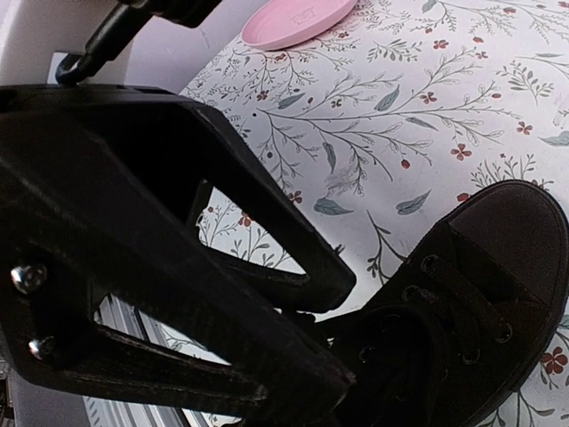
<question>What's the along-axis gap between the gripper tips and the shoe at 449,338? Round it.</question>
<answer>approx. 1 cm</answer>
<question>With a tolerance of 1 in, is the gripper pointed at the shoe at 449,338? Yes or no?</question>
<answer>no</answer>
